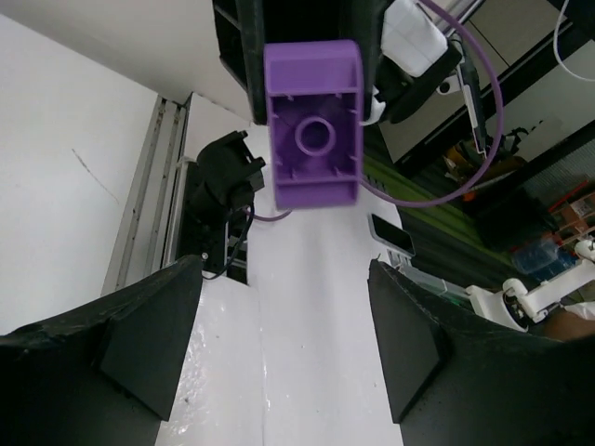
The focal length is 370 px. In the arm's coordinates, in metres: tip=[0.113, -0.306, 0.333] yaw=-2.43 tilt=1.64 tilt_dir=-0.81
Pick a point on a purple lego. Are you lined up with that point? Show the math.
Purple lego: at (312, 78)
Going straight down, the gripper lands at: (91, 440)
Offset right in the picture: about -0.029 m (measured parallel to the ground, though from here the point appears right of the landing spot)
Offset up in the picture: about 0.028 m
Picture right, in the arm's axes = (cos(yaw), sin(yaw)) = (cos(-2.43), sin(-2.43)) = (-0.757, -0.653)
Picture up, in the arm's axes = (-sin(yaw), cos(yaw)) = (0.653, -0.757)
Move = offset right * picture right + offset up * picture up = -0.029 * (-0.757, -0.653) + 0.028 * (0.653, -0.757) = (0.040, -0.002) m
Goal = tip + move = (0.113, -0.306) + (0.040, -0.002) = (0.153, -0.308) m
Length of the move = sqrt(0.040^2 + (-0.002)^2) = 0.040 m
Lined up (within 0.02 m)? 0.040 >= 0.02, so no
